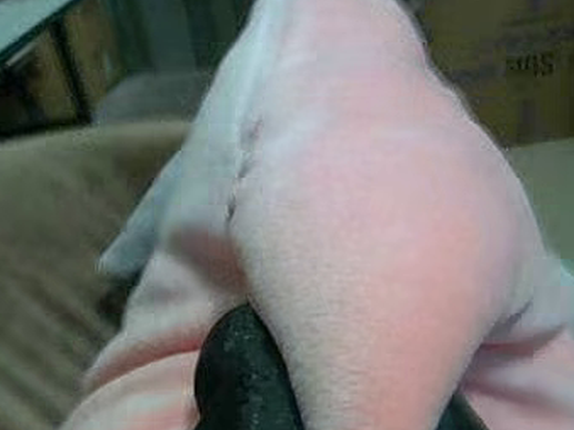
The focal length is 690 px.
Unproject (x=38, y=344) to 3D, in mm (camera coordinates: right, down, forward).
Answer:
(-171, 89, 463)

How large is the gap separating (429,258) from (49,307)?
1.501 feet

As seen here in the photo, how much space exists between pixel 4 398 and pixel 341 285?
0.412 m

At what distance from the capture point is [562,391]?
12.4cm

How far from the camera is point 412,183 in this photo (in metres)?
0.086

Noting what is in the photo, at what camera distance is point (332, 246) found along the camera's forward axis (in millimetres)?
74

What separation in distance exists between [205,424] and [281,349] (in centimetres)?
1.1

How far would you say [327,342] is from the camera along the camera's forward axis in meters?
0.065

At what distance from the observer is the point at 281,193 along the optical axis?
0.281ft

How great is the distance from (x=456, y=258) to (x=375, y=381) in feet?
0.065

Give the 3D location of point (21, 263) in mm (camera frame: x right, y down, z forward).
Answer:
(-192, 35, 491)

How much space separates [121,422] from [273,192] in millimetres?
58

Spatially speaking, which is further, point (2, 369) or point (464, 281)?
point (2, 369)

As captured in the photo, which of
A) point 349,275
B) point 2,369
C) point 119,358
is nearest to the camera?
point 349,275

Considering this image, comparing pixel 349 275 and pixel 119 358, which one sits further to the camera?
pixel 119 358

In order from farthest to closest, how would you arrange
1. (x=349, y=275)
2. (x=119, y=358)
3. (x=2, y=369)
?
1. (x=2, y=369)
2. (x=119, y=358)
3. (x=349, y=275)

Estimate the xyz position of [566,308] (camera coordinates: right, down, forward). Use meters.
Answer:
(0.053, 0.018, 0.132)

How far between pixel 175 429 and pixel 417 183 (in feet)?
0.195

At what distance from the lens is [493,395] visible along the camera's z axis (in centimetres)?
11.3

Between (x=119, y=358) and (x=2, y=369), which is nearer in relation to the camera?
(x=119, y=358)

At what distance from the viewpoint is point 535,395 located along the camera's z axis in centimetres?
11.8

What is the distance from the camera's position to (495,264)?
82 millimetres

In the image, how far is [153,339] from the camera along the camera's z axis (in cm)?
14.2
